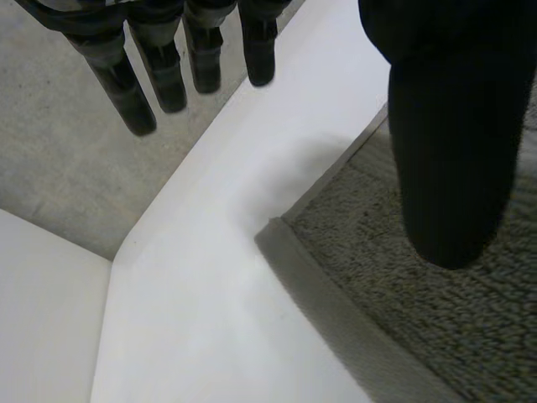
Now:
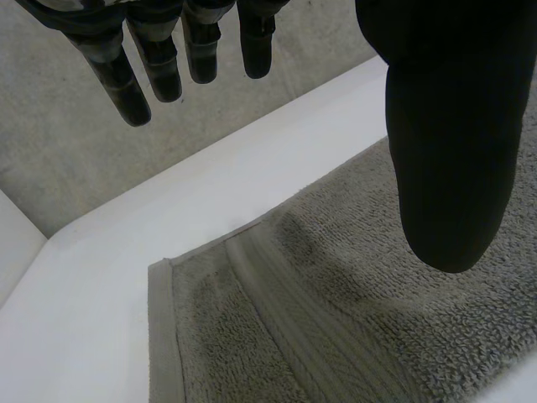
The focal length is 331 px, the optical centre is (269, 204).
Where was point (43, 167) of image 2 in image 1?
[73, 190]
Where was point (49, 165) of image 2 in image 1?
[78, 186]
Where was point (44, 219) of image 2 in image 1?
[98, 242]
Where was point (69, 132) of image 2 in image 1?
[81, 141]
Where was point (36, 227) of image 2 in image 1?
[95, 253]
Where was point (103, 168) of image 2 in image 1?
[132, 166]
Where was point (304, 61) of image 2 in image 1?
out of view
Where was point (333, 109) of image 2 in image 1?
out of view
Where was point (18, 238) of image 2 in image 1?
[83, 270]
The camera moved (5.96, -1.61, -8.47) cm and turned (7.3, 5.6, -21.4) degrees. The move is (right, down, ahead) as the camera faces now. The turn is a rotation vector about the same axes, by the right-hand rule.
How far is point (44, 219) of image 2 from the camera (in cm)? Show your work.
Same point in image 1: (98, 242)
Lens distortion: small
Corrected for the turn = (98, 242) rotated by (-7.3, -5.6, 21.4) degrees = (43, 211)
Disparity in y = 211 − 219 = -8 px, too small to triangulate
Depth ≈ 62.6 cm
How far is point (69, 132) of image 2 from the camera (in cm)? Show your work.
Same point in image 1: (81, 141)
Lens distortion: small
Corrected for the turn = (81, 141) rotated by (-7.3, -5.6, 21.4) degrees = (73, 109)
Disparity in y = 109 − 132 = -23 px
Pixels from centre = 109 − 204 = -95 px
Depth = (focal length × move down − pixels from centre × move ahead) ÷ disparity = (331 × (-1.61) − (-95) × (-8.47)) ÷ (-23) = (-532.91 − 804.65) ÷ (-23) = -1337.56 ÷ (-23) = 58.2 cm
